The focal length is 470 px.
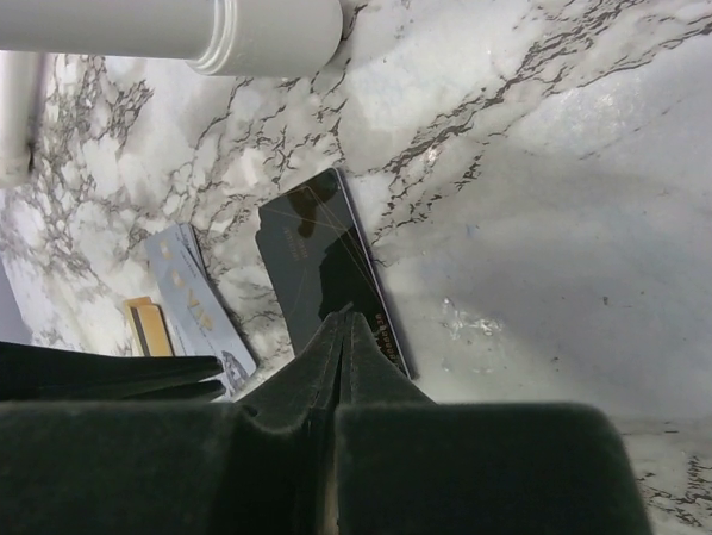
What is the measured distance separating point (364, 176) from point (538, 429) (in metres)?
0.139

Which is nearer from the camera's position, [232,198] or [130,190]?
[232,198]

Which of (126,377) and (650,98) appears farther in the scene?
(126,377)

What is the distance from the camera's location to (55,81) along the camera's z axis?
33.7 cm

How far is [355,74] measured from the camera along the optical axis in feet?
0.508

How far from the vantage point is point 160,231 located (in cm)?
28.6

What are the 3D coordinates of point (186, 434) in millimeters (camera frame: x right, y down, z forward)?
(-12, 12, 33)

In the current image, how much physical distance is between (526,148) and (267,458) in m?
0.108

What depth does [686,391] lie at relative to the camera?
0.112 meters

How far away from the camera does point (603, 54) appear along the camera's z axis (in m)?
0.106

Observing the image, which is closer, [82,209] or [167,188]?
[167,188]

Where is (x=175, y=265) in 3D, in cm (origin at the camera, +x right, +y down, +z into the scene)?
(-10.5, -0.1, 27.5)

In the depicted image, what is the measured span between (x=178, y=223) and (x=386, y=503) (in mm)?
262

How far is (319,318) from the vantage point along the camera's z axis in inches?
7.73

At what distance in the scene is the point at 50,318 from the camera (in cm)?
54.0

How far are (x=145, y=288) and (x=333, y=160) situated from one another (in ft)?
0.696

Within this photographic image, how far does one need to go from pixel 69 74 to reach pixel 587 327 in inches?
13.92

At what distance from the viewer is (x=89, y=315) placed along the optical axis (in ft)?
1.413

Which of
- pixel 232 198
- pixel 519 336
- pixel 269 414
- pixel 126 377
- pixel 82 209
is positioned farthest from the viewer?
pixel 82 209

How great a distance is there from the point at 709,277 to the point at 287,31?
4.84 inches

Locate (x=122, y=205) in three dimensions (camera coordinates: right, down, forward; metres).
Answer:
(-0.157, -0.042, 0.315)

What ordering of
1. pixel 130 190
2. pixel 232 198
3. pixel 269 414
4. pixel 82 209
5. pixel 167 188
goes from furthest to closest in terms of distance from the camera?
1. pixel 82 209
2. pixel 130 190
3. pixel 167 188
4. pixel 232 198
5. pixel 269 414

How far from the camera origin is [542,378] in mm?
138
